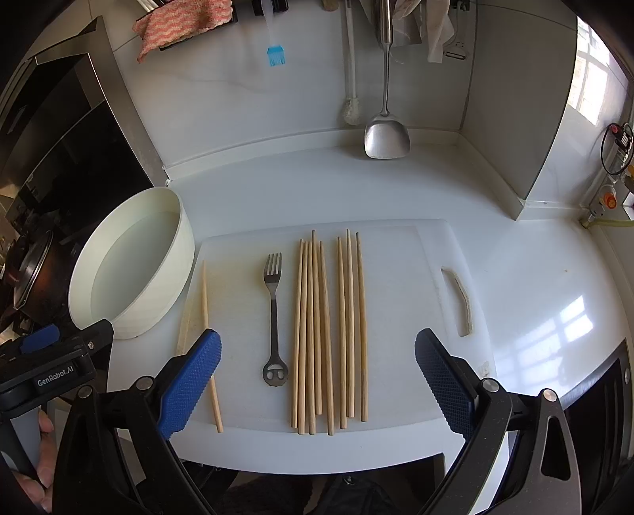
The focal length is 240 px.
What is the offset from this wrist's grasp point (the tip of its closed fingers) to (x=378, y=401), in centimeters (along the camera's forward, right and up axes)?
(9.2, 6.0, -9.9)

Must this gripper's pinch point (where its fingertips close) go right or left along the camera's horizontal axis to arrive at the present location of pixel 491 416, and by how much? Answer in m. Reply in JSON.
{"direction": "right", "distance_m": 0.050}

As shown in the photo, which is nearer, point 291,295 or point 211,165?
point 291,295

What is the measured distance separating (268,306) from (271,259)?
0.218 feet

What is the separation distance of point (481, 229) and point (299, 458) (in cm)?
42.0

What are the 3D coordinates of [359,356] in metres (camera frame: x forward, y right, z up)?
(0.248, 0.043, -0.092)

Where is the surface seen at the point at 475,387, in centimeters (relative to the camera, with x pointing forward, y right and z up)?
(6.4, 5.4, -4.0)

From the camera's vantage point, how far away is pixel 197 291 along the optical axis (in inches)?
12.34

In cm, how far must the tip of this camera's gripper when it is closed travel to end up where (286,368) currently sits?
14.2

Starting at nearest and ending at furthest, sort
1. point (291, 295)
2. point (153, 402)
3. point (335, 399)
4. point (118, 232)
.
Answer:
point (153, 402)
point (335, 399)
point (291, 295)
point (118, 232)

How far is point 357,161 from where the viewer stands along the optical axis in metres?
0.455

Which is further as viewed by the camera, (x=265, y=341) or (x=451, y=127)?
(x=451, y=127)

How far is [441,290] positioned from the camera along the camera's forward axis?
28.0 centimetres

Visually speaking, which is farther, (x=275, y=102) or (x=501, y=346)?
(x=275, y=102)

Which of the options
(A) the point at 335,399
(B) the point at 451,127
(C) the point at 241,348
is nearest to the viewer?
(A) the point at 335,399

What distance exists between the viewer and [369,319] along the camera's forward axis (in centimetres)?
27.0

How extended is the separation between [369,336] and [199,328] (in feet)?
0.692

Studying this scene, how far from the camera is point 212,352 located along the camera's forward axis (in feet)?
0.320

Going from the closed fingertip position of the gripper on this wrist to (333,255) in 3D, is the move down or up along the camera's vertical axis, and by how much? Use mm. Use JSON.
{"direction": "up", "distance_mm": 56}

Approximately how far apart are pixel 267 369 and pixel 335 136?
0.471 m

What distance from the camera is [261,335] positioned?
0.272m

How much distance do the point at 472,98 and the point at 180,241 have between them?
2.126ft

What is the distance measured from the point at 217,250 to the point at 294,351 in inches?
7.87

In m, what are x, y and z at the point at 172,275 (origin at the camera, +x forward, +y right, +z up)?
(0.285, -0.197, -0.007)

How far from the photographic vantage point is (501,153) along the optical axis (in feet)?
1.129

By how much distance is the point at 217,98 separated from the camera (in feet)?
1.235

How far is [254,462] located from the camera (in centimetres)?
19.6
